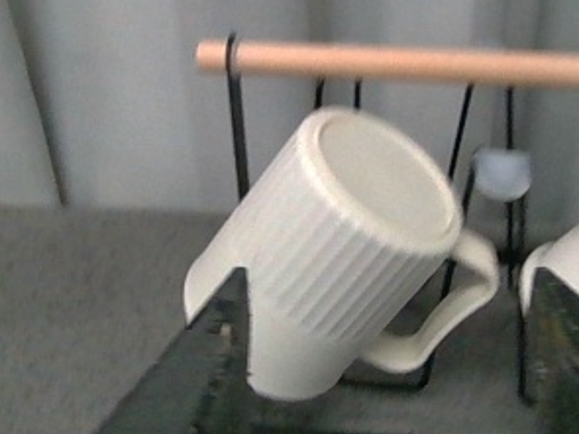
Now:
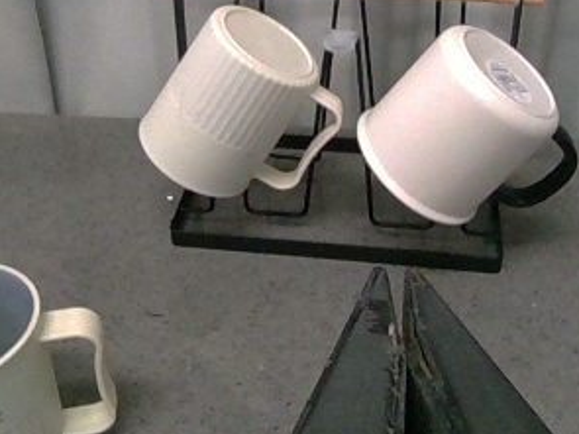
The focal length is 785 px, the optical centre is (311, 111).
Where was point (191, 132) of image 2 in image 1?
[272, 320]
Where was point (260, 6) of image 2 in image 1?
[355, 96]
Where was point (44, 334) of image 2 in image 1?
out of view
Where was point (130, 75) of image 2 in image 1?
[158, 156]
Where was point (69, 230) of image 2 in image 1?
[85, 413]
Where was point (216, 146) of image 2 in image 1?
[310, 340]
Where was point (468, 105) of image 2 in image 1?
out of view
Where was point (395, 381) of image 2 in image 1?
on the gripper
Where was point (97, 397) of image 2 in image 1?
out of view
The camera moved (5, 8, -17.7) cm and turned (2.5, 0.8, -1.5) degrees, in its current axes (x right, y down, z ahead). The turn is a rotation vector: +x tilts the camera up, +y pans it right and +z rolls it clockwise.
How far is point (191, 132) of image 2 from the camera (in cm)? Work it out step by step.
In image 1: (272, 320)
Lens distortion: small
Corrected for the turn = (272, 320) rotated by (-2.5, -0.8, 1.5) degrees = (254, 356)
Disparity in y = 356 − 132 = 224 px
Pixels from centre = 356 − 111 = 245 px
Depth = (focal length × move down − pixels from centre × move ahead) / disparity = (785 × 8 − 245 × (-17.7)) / 224 = (6280 − (-4336.5)) / 224 = 10616.5 / 224 = 47.4 cm
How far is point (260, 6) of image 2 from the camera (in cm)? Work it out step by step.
In image 1: (355, 96)
Lens distortion: small
Corrected for the turn = (355, 96) rotated by (-2.5, -0.8, 1.5) degrees = (344, 131)
Disparity in y = 131 − 6 = 125 px
Pixels from centre = 131 − 111 = 20 px
Depth = (focal length × move down − pixels from centre × move ahead) / disparity = (785 × 8 − 20 × (-17.7)) / 125 = (6280 − (-354)) / 125 = 6634 / 125 = 53.1 cm
